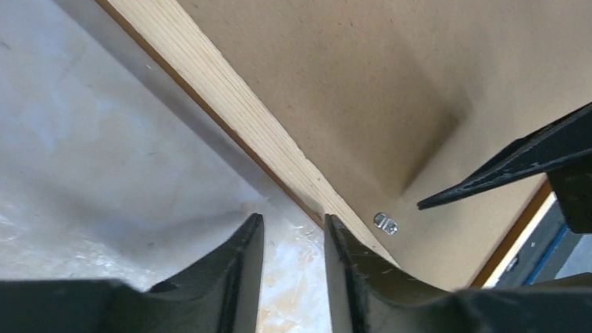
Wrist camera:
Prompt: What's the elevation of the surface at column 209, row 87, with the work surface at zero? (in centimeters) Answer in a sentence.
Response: Its height is 1.7 centimeters.

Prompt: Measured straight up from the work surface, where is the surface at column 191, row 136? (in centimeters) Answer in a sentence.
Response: It's 0.0 centimeters up.

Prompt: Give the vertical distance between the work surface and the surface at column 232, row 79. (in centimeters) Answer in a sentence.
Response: Its height is 1.8 centimeters.

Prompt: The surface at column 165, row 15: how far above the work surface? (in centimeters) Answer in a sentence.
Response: It's 1.6 centimeters up.

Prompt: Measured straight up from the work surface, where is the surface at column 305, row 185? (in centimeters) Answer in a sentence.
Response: It's 1.5 centimeters up.

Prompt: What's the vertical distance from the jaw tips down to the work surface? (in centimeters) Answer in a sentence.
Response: The tips are 1.6 centimeters up.

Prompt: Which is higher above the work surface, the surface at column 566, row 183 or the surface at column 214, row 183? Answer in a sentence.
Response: The surface at column 566, row 183 is higher.

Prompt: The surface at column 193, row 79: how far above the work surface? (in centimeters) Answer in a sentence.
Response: Its height is 1.7 centimeters.

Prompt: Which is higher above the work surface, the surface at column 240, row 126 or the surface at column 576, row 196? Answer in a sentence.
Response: It's the surface at column 576, row 196.

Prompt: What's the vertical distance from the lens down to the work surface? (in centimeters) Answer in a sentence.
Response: The camera is at 13.1 centimeters.

